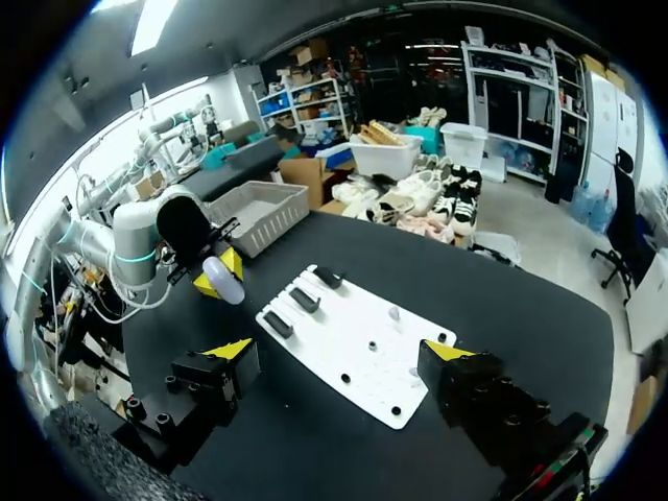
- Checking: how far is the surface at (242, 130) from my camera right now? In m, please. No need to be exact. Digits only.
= 2.92
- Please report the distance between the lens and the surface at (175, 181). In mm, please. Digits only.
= 2194
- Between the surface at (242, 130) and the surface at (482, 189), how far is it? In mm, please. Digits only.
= 3603
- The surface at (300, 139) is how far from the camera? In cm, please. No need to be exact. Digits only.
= 343
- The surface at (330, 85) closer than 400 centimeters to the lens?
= yes
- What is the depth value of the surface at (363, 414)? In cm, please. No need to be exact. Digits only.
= 23
